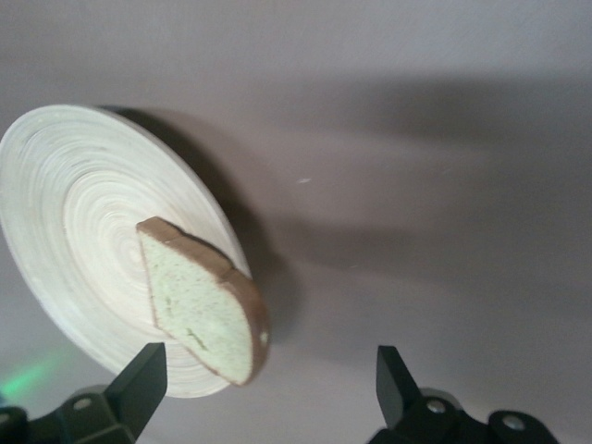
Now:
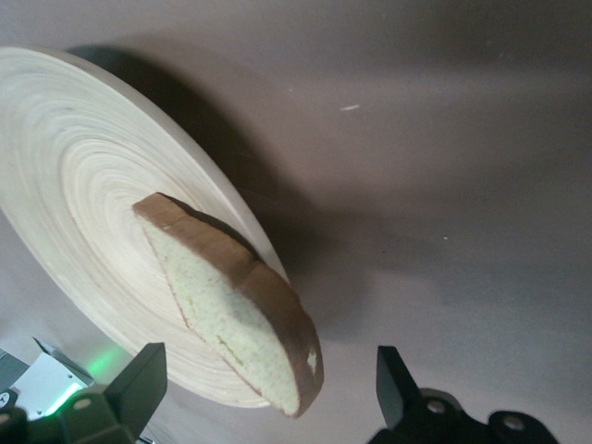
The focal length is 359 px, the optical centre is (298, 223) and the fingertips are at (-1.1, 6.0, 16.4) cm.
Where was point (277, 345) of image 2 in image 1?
[244, 323]
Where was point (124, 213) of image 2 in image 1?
[117, 229]
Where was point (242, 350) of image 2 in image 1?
[210, 335]
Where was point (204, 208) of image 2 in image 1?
[195, 231]
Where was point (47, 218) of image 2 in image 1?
[39, 227]
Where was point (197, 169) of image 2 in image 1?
[201, 201]
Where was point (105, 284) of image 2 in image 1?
[78, 289]
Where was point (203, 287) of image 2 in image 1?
[188, 286]
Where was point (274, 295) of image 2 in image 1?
[247, 289]
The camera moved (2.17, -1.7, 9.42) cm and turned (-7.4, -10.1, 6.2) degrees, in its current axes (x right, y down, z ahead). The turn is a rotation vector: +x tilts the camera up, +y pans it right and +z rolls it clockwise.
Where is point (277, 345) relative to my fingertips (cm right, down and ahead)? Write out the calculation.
Match in image 1: (244, 323)
Lens distortion: small
Without the rotation = (244, 323) rotated by (7.4, 10.1, -6.2) degrees = (316, 276)
Shift in y = 276 - 345 = -69 px
Pixels from centre = 276 - 223 = 53 px
Depth = (focal length × move down - pixels from centre × move ahead) / shift = (359 × (-1.7) - 53 × 9.42) / (-69) = (-610.3 - 499.26) / (-69) = -1109.56 / (-69) = 16.1 cm
Right of the camera = (x - centre x) × depth / focal length = (277 - 298) × 16.1 / 359 = -0.9 cm
Down from the camera = (y - centre y) × depth / focal length = (345 - 223) × 16.1 / 359 = 5.5 cm
Offset = (right, down, depth) - fingertips = (-0.9, 5.5, 16.1) - (-1.1, 6.0, 16.4) = (0.2, -0.5, -0.3) cm
Would the fingertips close on that exact spot? yes
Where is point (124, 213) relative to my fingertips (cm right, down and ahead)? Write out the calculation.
Match in image 1: (117, 229)
Lens distortion: small
Without the rotation = (117, 229) rotated by (7.4, 10.1, -6.2) degrees = (189, 199)
Shift in x = 189 - 124 = 65 px
Pixels from centre = 189 - 298 = -109 px
Depth = (focal length × move right - pixels from centre × move ahead) / shift = (359 × 2.17 - (-109) × 9.42) / 65 = (779.03 - (-1026.78)) / 65 = 1805.81 / 65 = 27.8 cm
Right of the camera = (x - centre x) × depth / focal length = (124 - 298) × 27.8 / 359 = -13.5 cm
Down from the camera = (y - centre y) × depth / focal length = (213 - 223) × 27.8 / 359 = -0.8 cm
Offset = (right, down, depth) - fingertips = (-13.5, -0.8, 27.8) - (-1.1, 6.0, 16.4) = (-12.4, -6.8, 11.4) cm
Would the fingertips close on that exact spot? no
